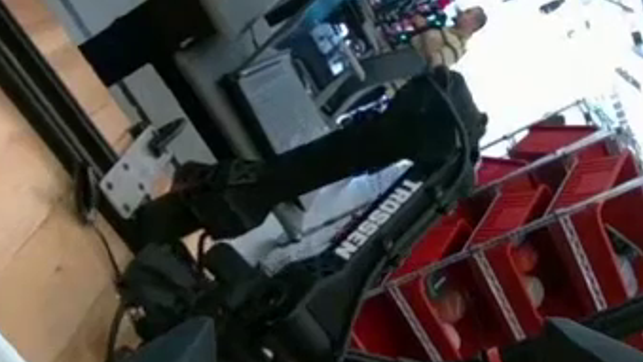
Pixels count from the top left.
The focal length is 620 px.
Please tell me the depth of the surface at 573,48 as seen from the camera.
Around 484.5 cm.
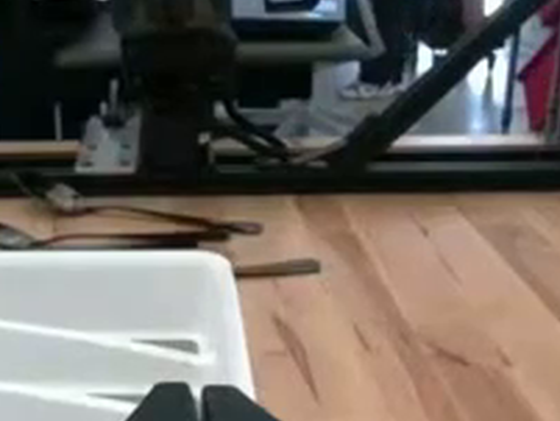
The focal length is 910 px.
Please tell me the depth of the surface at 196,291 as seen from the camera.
Around 47.0 cm.
